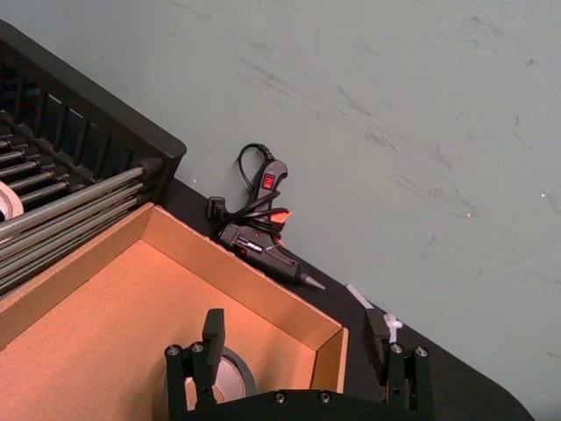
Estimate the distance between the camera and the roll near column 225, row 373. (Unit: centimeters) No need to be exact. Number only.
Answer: 23
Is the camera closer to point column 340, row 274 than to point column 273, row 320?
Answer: No.
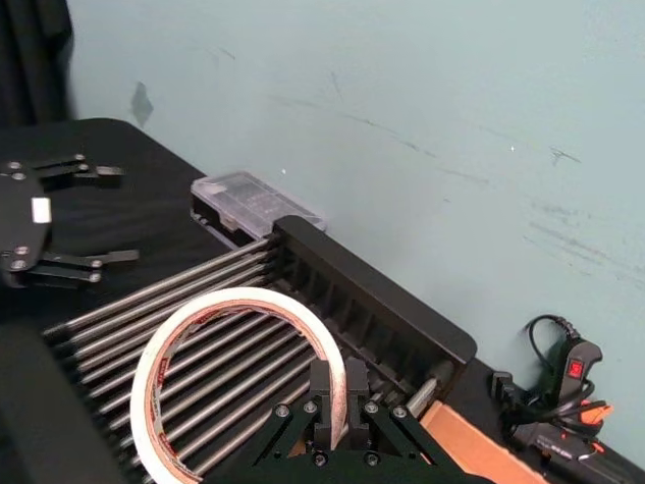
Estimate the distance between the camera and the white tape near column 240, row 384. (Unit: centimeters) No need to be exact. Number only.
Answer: 33
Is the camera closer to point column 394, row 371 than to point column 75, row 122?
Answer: Yes.
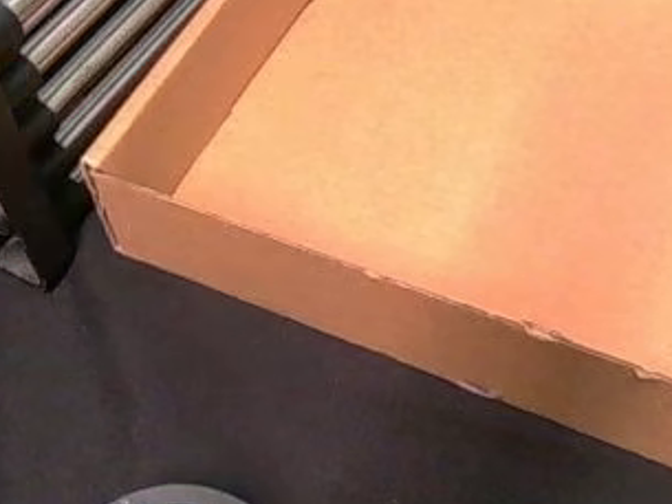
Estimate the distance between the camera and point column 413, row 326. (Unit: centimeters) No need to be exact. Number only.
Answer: 22
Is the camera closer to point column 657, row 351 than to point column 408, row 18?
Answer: Yes.
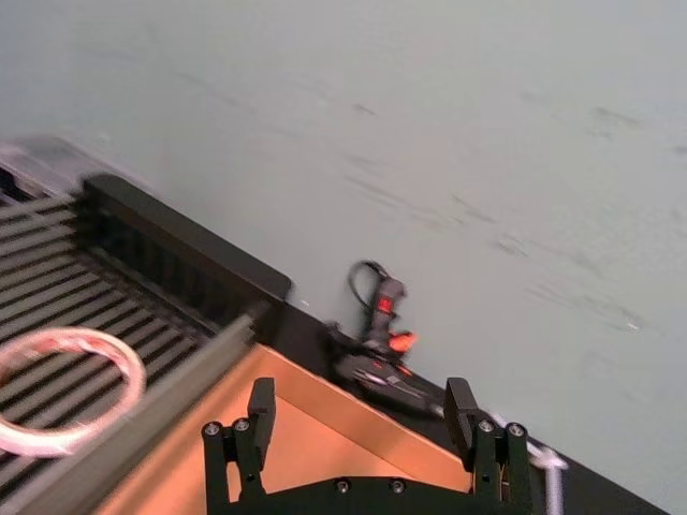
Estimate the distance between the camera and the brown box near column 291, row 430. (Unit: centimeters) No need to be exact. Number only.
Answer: 33
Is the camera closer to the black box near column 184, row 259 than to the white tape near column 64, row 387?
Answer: No.
